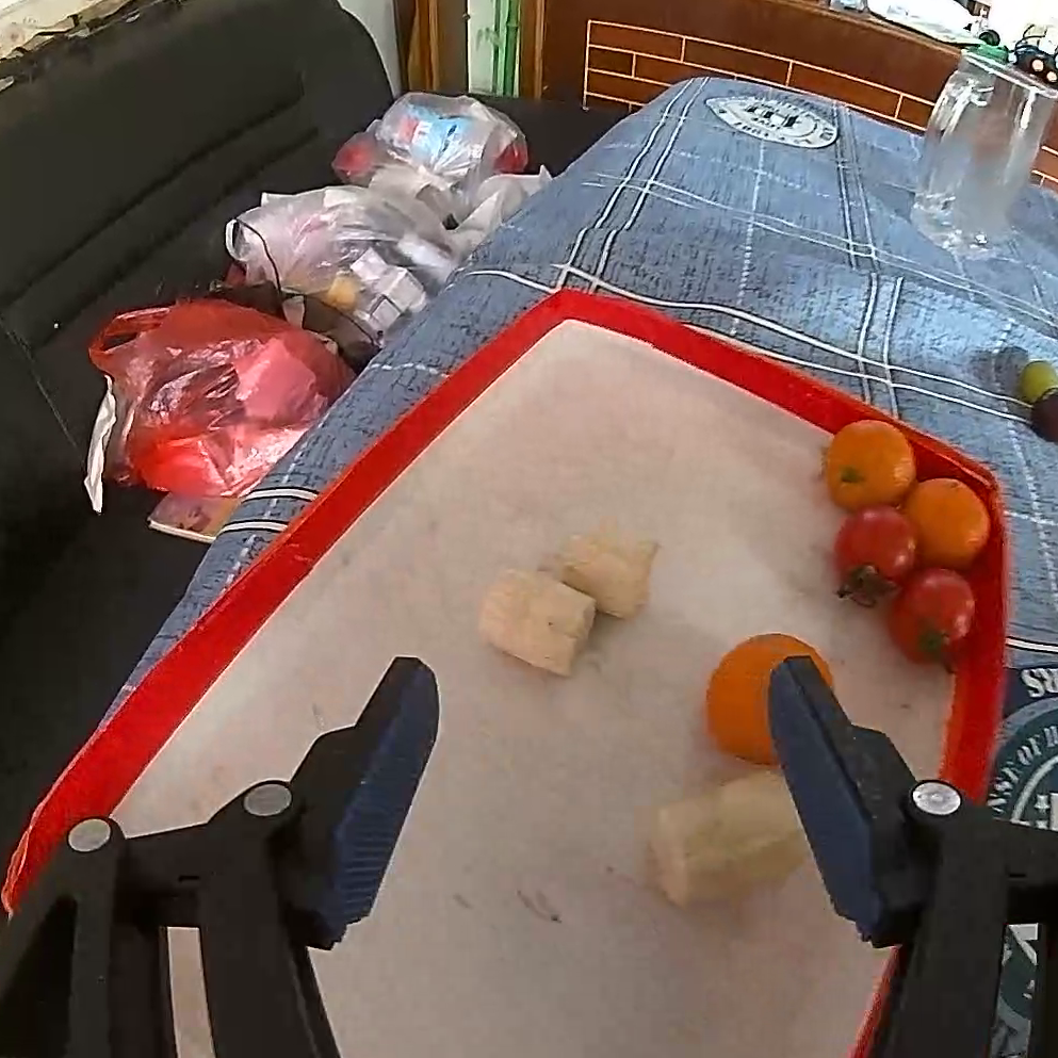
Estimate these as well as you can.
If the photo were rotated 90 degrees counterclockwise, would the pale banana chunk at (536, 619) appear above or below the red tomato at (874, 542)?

Below.

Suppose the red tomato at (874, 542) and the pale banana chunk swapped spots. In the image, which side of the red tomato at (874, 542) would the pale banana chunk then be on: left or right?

Right.

